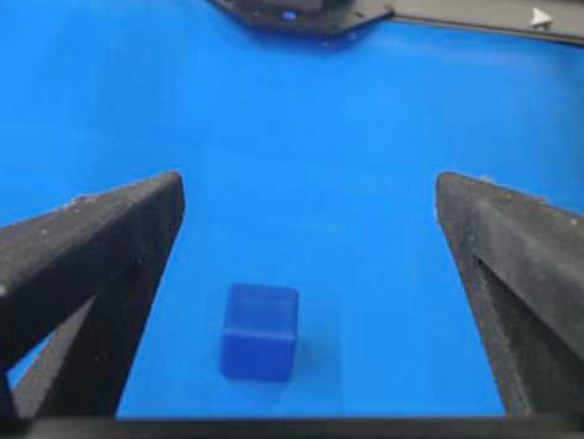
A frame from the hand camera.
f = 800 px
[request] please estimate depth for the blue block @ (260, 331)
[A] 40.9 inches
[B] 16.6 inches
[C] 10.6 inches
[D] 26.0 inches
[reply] [B]
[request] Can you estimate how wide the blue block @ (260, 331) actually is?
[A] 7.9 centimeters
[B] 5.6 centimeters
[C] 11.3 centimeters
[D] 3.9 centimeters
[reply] [D]
